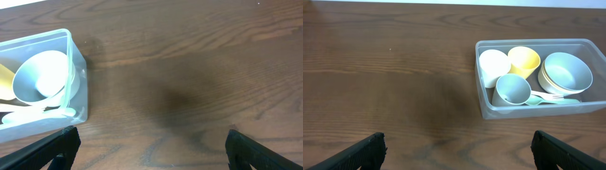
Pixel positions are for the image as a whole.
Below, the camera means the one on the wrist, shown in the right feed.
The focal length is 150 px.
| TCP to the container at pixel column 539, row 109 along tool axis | 0.192 metres |
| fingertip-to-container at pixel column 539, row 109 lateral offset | right: 0.175 metres |
